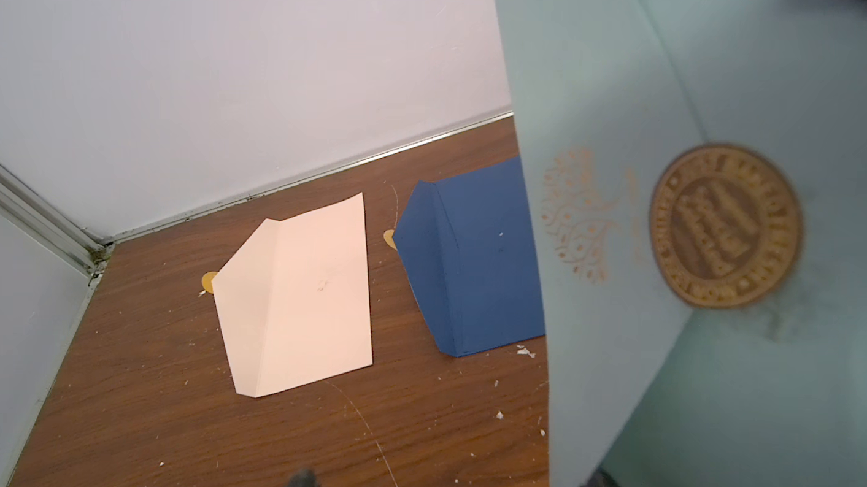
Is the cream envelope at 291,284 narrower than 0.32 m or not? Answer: Yes
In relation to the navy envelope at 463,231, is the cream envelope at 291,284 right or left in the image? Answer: left
